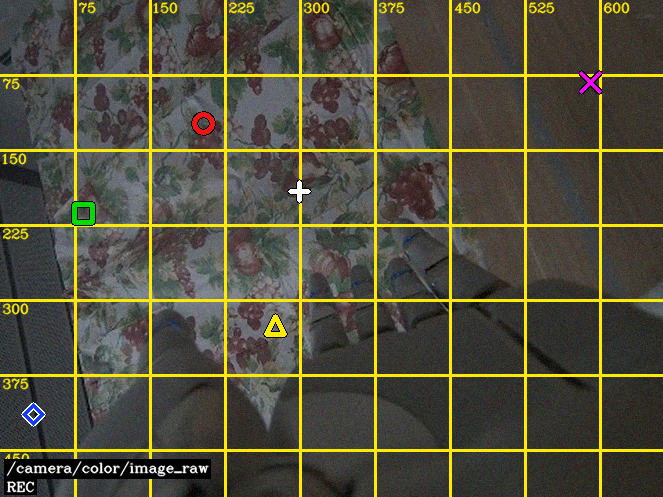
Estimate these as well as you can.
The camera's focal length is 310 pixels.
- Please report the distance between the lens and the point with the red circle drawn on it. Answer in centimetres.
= 61.4
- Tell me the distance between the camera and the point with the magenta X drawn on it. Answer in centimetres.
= 19.4
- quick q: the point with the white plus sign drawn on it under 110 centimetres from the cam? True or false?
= true
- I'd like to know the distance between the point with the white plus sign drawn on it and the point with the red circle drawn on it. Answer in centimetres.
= 24.9
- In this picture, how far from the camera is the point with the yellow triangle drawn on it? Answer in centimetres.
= 56.4
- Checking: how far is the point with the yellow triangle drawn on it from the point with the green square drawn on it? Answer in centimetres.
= 51.7
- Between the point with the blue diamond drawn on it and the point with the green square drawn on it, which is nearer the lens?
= point with the green square drawn on it
